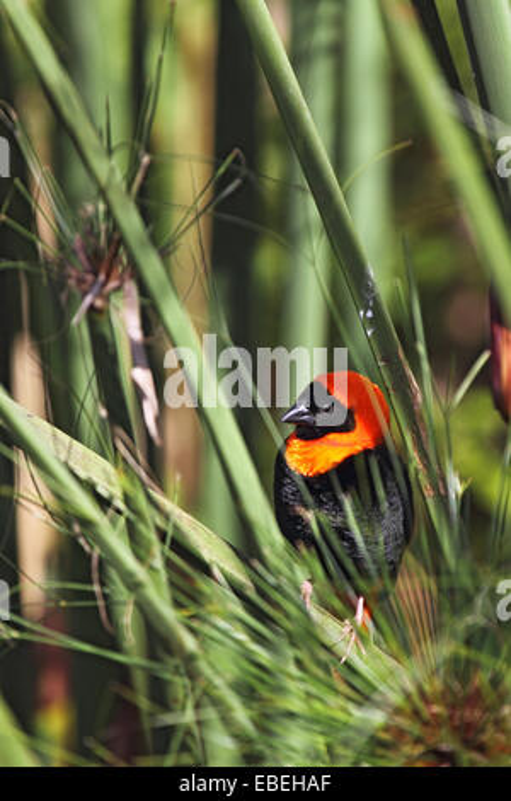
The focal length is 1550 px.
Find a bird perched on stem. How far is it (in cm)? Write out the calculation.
Location: (344, 484)
Edges: (327, 374), (361, 621)
Apparent size = √((361 − 327)² + (621 − 374)²) = 249 px
True size ≈ 8.8 cm
Distance = focal length × true size / apparent size = 1550 × 8.8 / 249 = 54.8 cm
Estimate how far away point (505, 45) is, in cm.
45.8
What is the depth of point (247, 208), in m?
0.640
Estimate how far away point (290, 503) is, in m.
0.545
